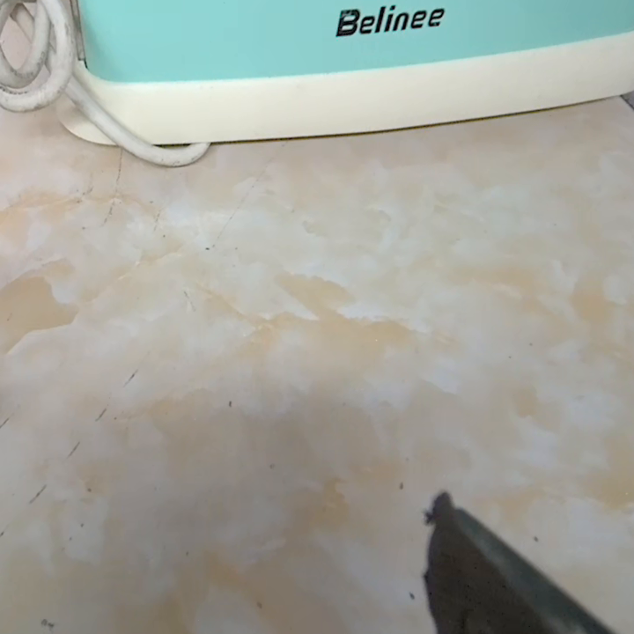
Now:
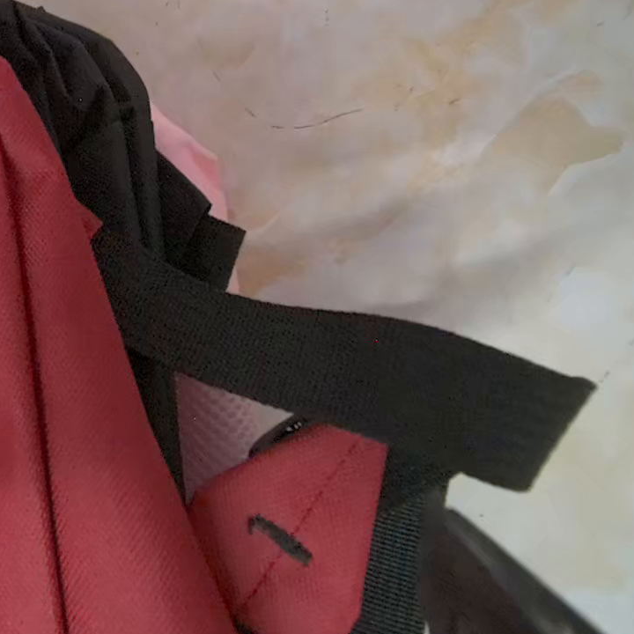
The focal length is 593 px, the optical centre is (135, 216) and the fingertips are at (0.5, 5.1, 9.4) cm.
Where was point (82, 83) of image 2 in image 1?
out of view
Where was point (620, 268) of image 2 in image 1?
[42, 425]
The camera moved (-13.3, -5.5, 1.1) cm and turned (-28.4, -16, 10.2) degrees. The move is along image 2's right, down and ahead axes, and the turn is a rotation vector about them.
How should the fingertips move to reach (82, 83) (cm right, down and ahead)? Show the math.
In image 1: out of view, so can't triangulate
Depth ≈ 18.6 cm
Right of the camera ≈ -1.7 cm
Down from the camera ≈ -3.9 cm
Offset = (right, down, depth) - fingertips = (-1.7, -3.9, 18.6) - (0.5, 5.1, 9.4) = (-2.2, -9.0, 9.2) cm
Between the fingers? no
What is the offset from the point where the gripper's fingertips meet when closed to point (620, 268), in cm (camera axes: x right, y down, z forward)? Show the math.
In image 1: (42, 425)
Lens distortion: small
With the camera's turn undone = (42, 425) rotated by (28.4, 16, -10.2) degrees = (222, 120)
Shift in x = 222 - 620 = -398 px
Pixels from centre = 222 - 135 = 87 px
Depth = (focal length · move right - pixels from centre · move ahead) / shift = (593 · (-13.3) - 87 · 1.1) / (-398) = (-7886.9 - 95.7) / (-398) = -7982.6 / (-398) = 20.1 cm
Right of the camera = (x - centre x) · depth / focal length = (620 - 135) · 20.1 / 593 = 16.4 cm
Down from the camera = (y - centre y) · depth / focal length = (268 - 216) · 20.1 / 593 = 1.8 cm
Offset = (right, down, depth) - fingertips = (16.4, 1.8, 20.1) - (0.5, 5.1, 9.4) = (15.9, -3.3, 10.7) cm
Between the fingers? no
